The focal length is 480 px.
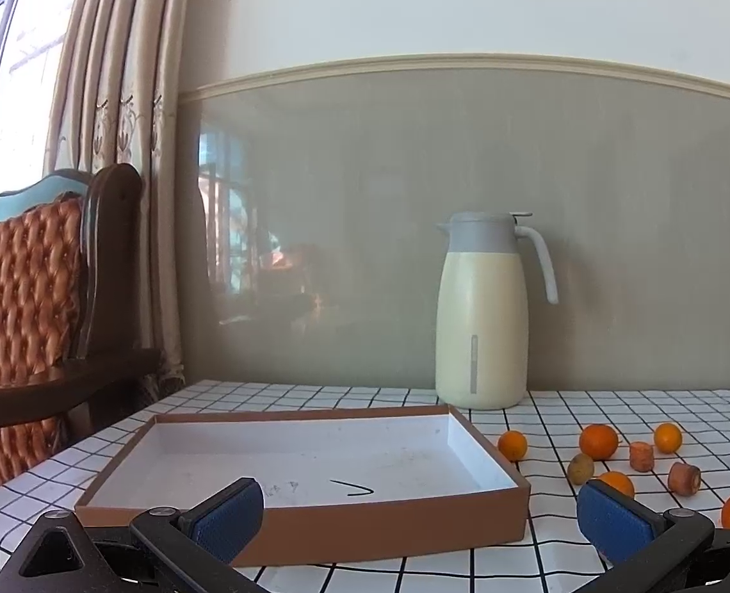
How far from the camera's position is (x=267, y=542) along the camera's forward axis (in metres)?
0.288

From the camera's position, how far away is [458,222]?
2.150 ft

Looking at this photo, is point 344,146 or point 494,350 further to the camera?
point 344,146

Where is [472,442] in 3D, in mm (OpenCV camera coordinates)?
(100, 137, 429)

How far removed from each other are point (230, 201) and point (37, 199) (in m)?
0.434

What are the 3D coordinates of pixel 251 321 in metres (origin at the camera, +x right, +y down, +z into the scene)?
(-0.207, 0.041, 0.861)

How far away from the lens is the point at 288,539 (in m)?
0.289

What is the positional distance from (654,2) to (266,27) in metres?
0.760

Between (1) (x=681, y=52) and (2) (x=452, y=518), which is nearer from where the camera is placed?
(2) (x=452, y=518)

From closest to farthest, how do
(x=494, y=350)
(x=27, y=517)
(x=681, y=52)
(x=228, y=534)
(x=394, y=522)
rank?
(x=228, y=534) → (x=394, y=522) → (x=27, y=517) → (x=494, y=350) → (x=681, y=52)

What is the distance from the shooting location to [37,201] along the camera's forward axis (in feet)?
2.652

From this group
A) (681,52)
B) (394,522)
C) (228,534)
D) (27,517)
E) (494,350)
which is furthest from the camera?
(681,52)

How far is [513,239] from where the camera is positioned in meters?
0.644

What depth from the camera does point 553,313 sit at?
0.746 meters

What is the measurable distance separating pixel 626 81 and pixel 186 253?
867 millimetres

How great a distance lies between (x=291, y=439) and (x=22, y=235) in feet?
2.335

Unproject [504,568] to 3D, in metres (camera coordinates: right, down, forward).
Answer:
(0.092, 0.182, 0.274)

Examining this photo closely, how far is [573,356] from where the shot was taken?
74.0cm

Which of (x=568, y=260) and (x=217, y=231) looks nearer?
(x=568, y=260)

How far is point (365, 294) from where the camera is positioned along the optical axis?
814mm

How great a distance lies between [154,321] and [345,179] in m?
0.438

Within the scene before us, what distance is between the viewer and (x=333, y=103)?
81.0cm

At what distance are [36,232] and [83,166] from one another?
0.545 ft
